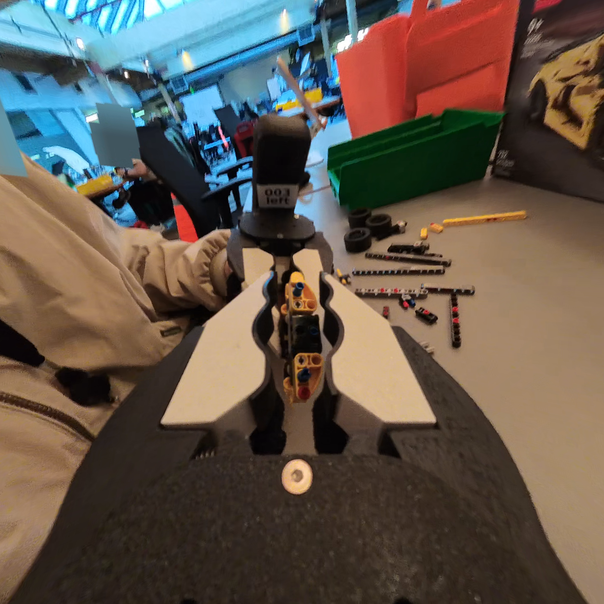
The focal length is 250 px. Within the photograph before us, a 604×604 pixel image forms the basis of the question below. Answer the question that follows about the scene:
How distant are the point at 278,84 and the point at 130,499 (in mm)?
6515

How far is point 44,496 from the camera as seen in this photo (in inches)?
7.38

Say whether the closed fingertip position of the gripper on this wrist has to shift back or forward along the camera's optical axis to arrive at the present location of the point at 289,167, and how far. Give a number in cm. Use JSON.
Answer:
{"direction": "forward", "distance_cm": 6.5}

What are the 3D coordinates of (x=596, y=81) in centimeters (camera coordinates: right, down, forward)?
(35.8, -26.8, 30.8)

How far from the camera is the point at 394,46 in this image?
54.0cm

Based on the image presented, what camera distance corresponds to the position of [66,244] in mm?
257

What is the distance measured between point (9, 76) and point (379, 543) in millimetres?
7568

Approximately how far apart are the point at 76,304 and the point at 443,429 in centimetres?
32.5

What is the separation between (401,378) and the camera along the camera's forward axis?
74mm

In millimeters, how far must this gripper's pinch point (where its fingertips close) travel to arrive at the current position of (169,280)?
302

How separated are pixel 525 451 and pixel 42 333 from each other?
406 millimetres

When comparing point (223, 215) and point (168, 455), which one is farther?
point (223, 215)

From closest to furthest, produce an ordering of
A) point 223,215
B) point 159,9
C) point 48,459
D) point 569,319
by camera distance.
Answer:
point 48,459
point 569,319
point 223,215
point 159,9

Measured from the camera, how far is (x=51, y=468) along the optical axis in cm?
20.1

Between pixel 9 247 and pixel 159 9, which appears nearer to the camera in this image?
pixel 9 247

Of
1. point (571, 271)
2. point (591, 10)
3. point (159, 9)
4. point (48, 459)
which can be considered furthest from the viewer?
point (159, 9)

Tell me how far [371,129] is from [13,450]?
92.9cm

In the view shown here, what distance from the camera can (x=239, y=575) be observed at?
3.8 centimetres

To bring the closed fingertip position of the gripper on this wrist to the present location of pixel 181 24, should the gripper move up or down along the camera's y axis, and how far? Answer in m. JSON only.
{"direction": "up", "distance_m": 5.099}

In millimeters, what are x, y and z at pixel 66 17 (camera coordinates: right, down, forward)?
(-3997, -4841, 4307)

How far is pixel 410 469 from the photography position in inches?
1.99

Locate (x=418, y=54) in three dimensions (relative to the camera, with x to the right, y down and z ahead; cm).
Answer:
(24.2, -51.2, 52.5)

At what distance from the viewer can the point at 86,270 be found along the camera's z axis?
0.268m

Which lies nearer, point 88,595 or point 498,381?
point 88,595

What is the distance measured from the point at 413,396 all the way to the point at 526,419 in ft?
0.612

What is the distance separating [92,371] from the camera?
265mm

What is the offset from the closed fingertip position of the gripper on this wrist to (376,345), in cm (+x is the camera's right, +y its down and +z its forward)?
(2.6, 3.0, -6.6)
